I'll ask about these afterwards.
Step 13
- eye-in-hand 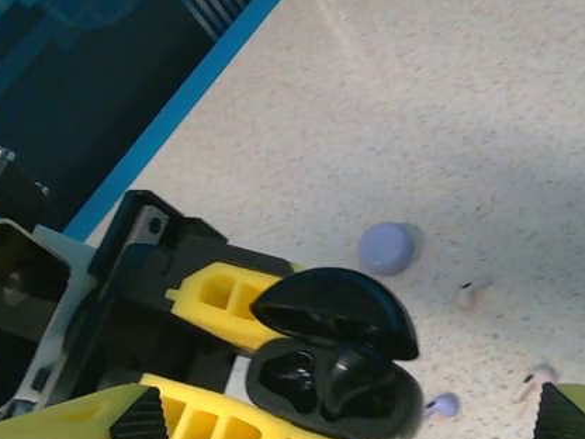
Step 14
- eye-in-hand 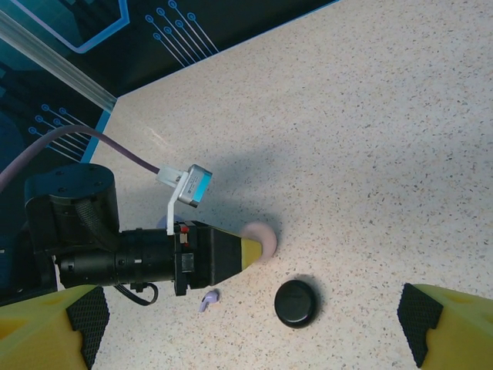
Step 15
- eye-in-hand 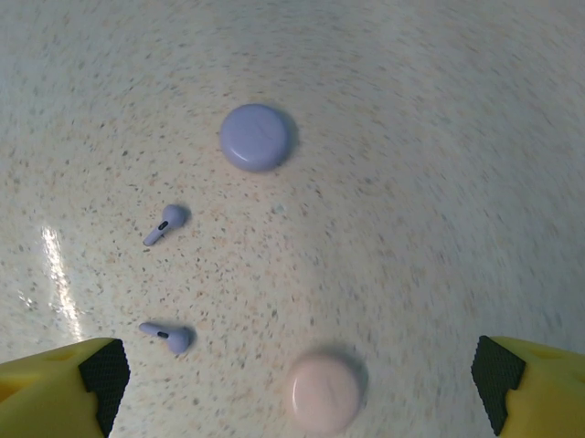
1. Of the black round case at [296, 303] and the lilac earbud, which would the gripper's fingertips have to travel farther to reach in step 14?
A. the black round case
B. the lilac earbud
B
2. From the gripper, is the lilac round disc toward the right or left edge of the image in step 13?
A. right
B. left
A
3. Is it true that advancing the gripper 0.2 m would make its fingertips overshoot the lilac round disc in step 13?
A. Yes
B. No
B
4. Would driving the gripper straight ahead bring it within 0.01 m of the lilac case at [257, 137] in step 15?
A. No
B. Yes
A
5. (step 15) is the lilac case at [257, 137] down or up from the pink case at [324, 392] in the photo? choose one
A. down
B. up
B
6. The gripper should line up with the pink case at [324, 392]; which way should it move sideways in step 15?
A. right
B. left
A
